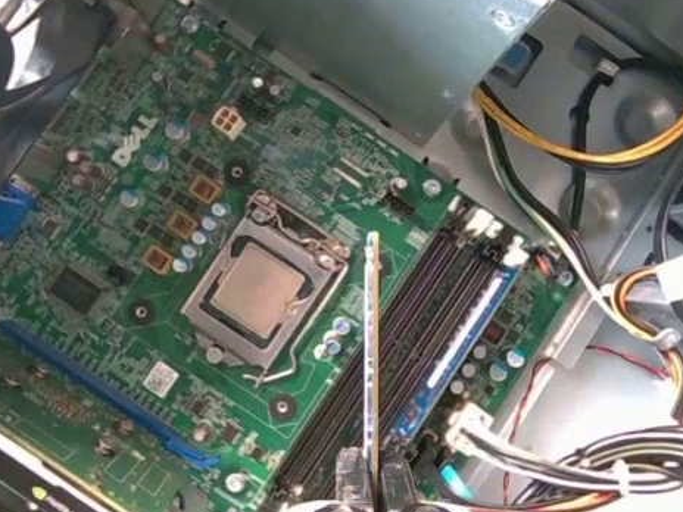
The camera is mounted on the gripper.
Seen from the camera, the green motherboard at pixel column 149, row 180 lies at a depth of 259 millimetres.
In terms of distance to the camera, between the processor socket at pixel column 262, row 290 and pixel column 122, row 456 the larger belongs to the processor socket at pixel column 262, row 290.
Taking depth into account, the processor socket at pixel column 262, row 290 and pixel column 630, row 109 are 196 millimetres apart.
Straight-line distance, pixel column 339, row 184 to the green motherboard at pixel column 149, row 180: 85 millimetres.
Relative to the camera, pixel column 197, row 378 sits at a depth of 258 millimetres.
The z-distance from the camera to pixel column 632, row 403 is 282 millimetres.
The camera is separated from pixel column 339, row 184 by 262 millimetres.
